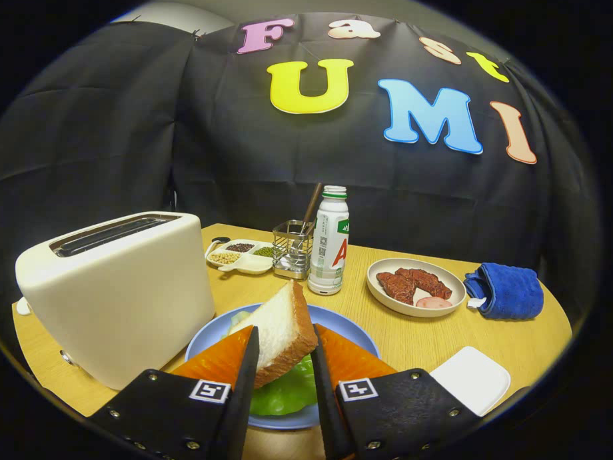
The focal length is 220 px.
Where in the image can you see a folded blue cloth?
[508, 291]

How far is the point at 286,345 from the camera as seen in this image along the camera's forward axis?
0.101 meters

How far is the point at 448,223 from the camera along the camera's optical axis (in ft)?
2.011

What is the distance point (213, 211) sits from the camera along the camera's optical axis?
0.814 metres

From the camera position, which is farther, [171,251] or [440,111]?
[440,111]

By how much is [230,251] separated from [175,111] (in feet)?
2.726

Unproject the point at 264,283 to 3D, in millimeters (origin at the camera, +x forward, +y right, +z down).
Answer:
(408, -80, 118)

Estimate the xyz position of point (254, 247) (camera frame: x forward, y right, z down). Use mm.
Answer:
(553, -135, 50)

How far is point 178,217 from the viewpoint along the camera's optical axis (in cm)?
23.7

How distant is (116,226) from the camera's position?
0.631 feet

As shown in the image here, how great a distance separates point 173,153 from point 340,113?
719 millimetres

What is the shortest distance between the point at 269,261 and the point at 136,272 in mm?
335

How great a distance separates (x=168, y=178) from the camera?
0.813m

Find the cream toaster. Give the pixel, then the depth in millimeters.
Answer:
[120,293], 119 millimeters

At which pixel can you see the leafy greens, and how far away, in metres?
[286, 393], 0.133 metres

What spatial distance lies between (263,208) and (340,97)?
52.7cm

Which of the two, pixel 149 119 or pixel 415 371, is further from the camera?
pixel 149 119

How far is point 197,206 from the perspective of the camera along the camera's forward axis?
0.830 m

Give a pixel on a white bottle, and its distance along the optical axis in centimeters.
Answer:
(330, 243), 35.0 centimeters

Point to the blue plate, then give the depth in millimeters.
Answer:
(344,326), 254 millimeters

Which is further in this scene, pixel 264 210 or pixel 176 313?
pixel 264 210

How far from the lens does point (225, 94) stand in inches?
26.19

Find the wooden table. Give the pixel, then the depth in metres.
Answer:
[427, 336], 0.257 metres
